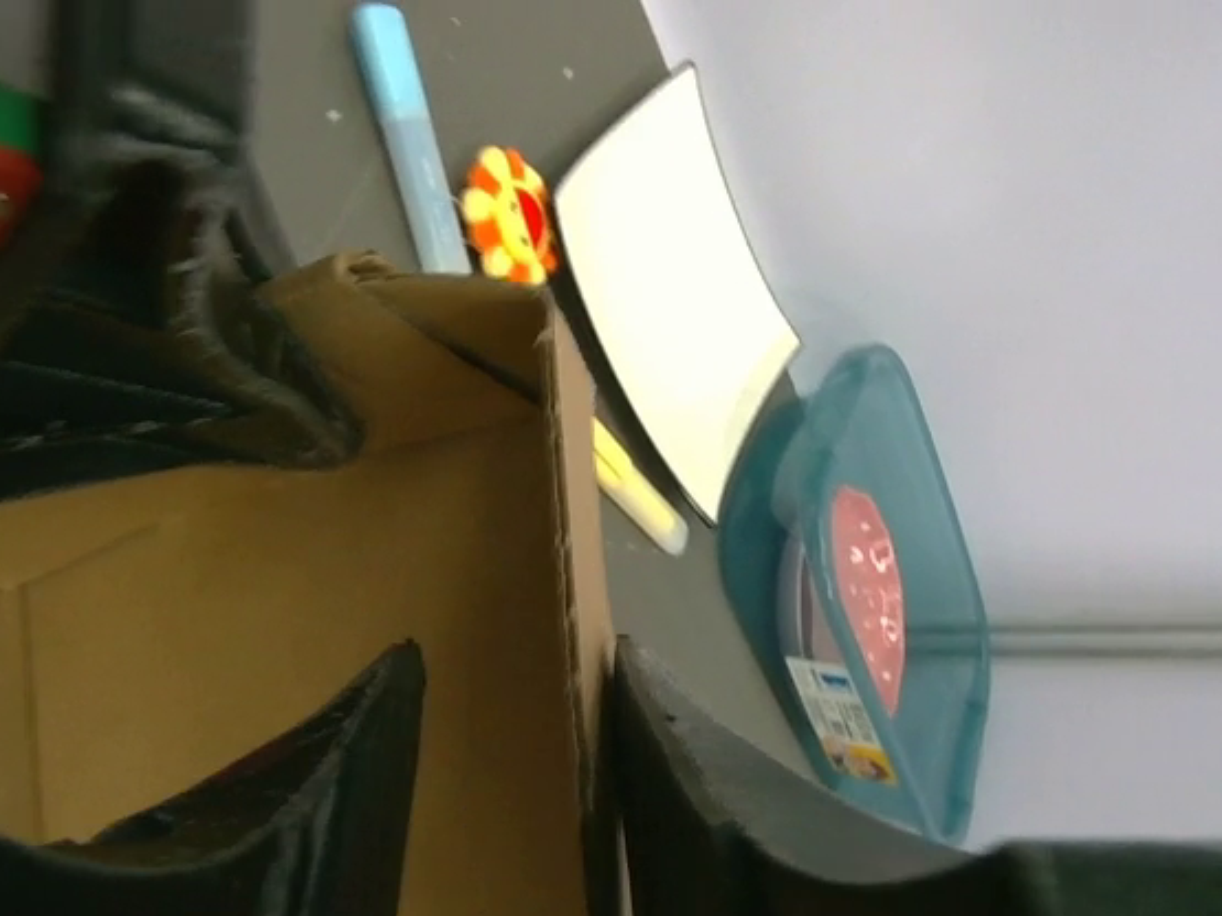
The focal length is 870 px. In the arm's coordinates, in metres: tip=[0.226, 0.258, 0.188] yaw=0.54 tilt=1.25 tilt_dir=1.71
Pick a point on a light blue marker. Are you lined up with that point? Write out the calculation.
Light blue marker: pixel (428, 199)
Where the gripper would land, going straight down: (334, 660)
Offset right in the picture ~ 0.113 m
Offset up in the picture ~ 0.204 m
Picture right, in the arm's axes = (cos(yaw), sin(yaw)) = (cos(0.54), sin(0.54)) = (0.858, 0.514)
Picture up, in the arm's axes = (-sin(yaw), cos(yaw)) = (-0.514, 0.858)
Move = offset right * picture right + offset up * picture up = 0.113 * (0.858, 0.514) + 0.204 * (-0.514, 0.858) = (-0.008, 0.233) m
Goal = tip + move = (0.226, 0.258) + (-0.008, 0.233) = (0.218, 0.491) m
Length of the move = sqrt((-0.008)**2 + 0.233**2) = 0.233 m
Lined up (within 0.02 m)? 0.233 >= 0.02, so no
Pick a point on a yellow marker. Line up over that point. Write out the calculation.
Yellow marker: pixel (633, 494)
Where the gripper would land, going straight down: (334, 660)
Offset right in the picture ~ 0.273 m
Offset up in the picture ~ 0.103 m
Picture right, in the arm's axes = (cos(yaw), sin(yaw)) = (cos(0.54), sin(0.54)) = (0.858, 0.514)
Picture up, in the arm's axes = (-sin(yaw), cos(yaw)) = (-0.514, 0.858)
Move = offset right * picture right + offset up * picture up = 0.273 * (0.858, 0.514) + 0.103 * (-0.514, 0.858) = (0.181, 0.229) m
Goal = tip + move = (0.226, 0.258) + (0.181, 0.229) = (0.407, 0.487) m
Length of the move = sqrt(0.181**2 + 0.229**2) = 0.292 m
Lined up before the move (within 0.02 m)? 0.292 >= 0.02, so no
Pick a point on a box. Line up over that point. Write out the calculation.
Box: pixel (60, 659)
Where the gripper would land, going straight down: (334, 660)
Offset right in the picture ~ -0.027 m
Offset up in the picture ~ 0.001 m
Picture right, in the arm's axes = (cos(yaw), sin(yaw)) = (cos(0.54), sin(0.54)) = (0.858, 0.514)
Picture up, in the arm's axes = (-sin(yaw), cos(yaw)) = (-0.514, 0.858)
Move = offset right * picture right + offset up * picture up = -0.027 * (0.858, 0.514) + 0.001 * (-0.514, 0.858) = (-0.024, -0.013) m
Goal = tip + move = (0.226, 0.258) + (-0.024, -0.013) = (0.202, 0.245) m
Length of the move = sqrt((-0.024)**2 + (-0.013)**2) = 0.027 m
Lined up before the move (within 0.02 m)? 0.027 >= 0.02, so no
